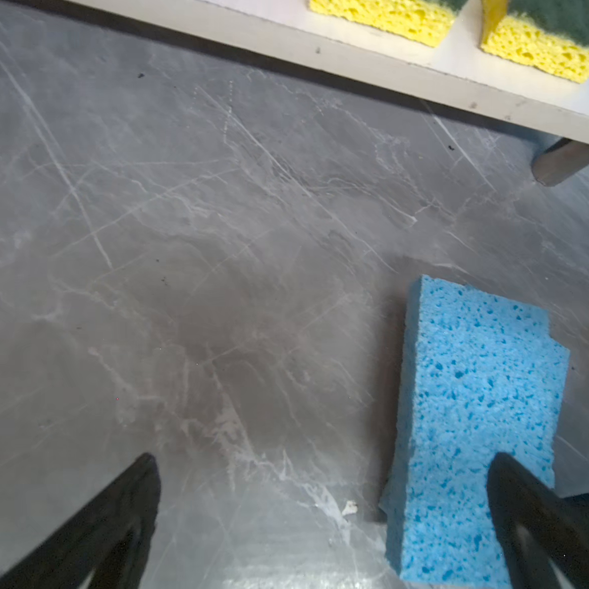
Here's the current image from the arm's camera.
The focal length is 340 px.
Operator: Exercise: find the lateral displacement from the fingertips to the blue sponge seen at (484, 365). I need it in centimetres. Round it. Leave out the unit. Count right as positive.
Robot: 8
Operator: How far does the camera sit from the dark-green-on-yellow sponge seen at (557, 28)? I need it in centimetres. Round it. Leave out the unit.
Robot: 15
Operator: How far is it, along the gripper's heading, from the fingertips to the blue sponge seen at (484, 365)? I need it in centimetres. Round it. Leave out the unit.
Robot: 7
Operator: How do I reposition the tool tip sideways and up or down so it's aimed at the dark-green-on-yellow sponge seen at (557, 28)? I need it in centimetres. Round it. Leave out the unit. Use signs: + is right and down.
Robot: [11, -11]
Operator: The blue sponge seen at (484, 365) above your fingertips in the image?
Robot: yes
